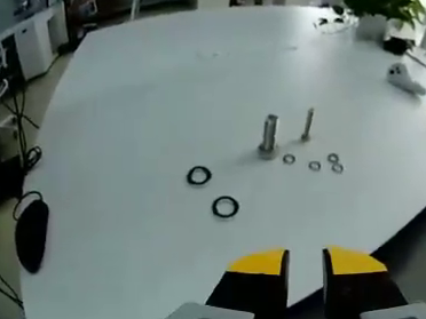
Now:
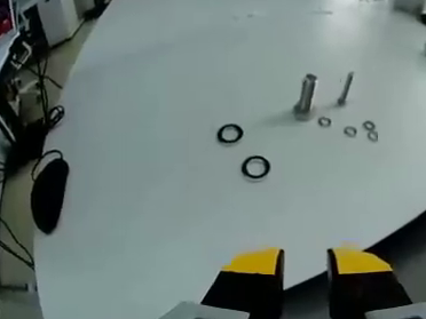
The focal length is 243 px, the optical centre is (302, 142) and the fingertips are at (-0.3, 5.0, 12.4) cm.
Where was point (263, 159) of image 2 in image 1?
[231, 199]
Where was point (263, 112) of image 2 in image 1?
[229, 153]
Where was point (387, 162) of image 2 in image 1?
[352, 192]
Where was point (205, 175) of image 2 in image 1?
[177, 216]
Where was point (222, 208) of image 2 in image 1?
[196, 248]
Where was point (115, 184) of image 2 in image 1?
[93, 226]
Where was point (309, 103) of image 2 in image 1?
[273, 142]
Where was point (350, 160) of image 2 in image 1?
[316, 193]
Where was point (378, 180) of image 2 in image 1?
[345, 210]
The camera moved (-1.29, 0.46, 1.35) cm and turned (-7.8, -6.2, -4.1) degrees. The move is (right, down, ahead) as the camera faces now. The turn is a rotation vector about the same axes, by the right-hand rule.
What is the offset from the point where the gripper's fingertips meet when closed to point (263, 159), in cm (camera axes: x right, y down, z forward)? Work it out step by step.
Match in image 1: (231, 199)
Lens distortion: small
With the camera's turn undone = (231, 199) rotated by (7.8, 6.2, 4.1) degrees = (257, 160)
Parallax in x = 257 − 263 = -6 px, too small to triangulate
Depth by eye ≈ 30.1 cm
Right of the camera = (x − centre x) × depth ÷ focal length = (263 − 302) × 30.1 ÷ 243 = -4.8 cm
Down from the camera = (y − centre y) × depth ÷ focal length = (159 − 142) × 30.1 ÷ 243 = 2.1 cm
Offset = (right, down, depth) − fingertips = (-4.8, 2.1, 30.1) − (-0.3, 5.0, 12.4) = (-4.5, -2.9, 17.7) cm
Between the fingers? no
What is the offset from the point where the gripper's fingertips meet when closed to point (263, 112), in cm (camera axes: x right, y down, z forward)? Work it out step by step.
Match in image 1: (229, 153)
Lens distortion: small
With the camera's turn undone = (229, 153) rotated by (7.8, 6.2, 4.1) degrees = (257, 116)
Parallax in x = 257 − 263 = -6 px, too small to triangulate
Depth by eye ≈ 35.2 cm
Right of the camera = (x − centre x) × depth ÷ focal length = (263 − 302) × 35.2 ÷ 243 = -5.6 cm
Down from the camera = (y − centre y) × depth ÷ focal length = (112 − 142) × 35.2 ÷ 243 = -4.3 cm
Offset = (right, down, depth) − fingertips = (-5.6, -4.3, 35.2) − (-0.3, 5.0, 12.4) = (-5.3, -9.3, 22.8) cm
Between the fingers? no
